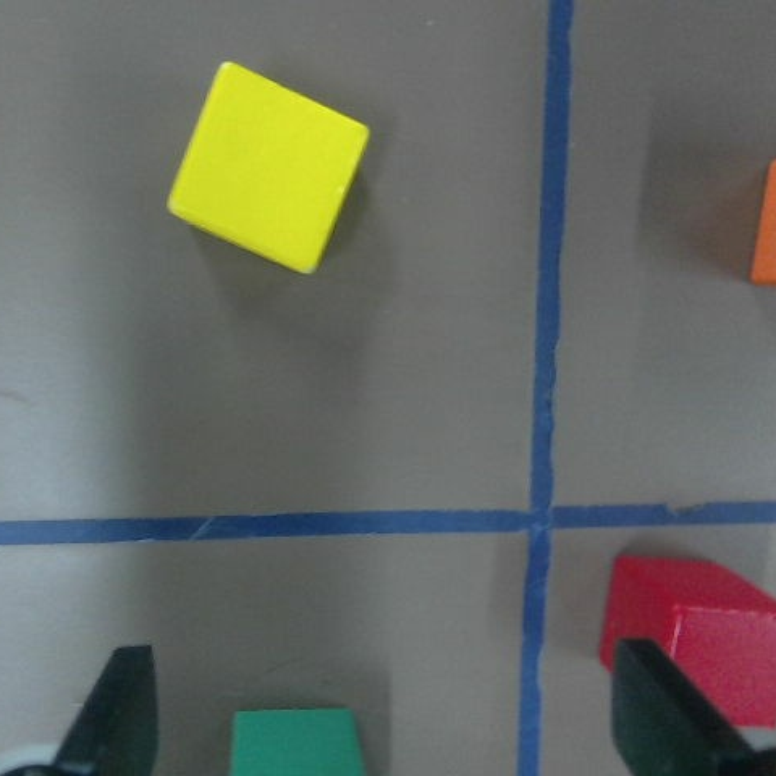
Counting only the direction the gripper points, the red block is ahead of the jaw tips by 0.121 meters.
For alignment with the red block, the direction of travel is right.
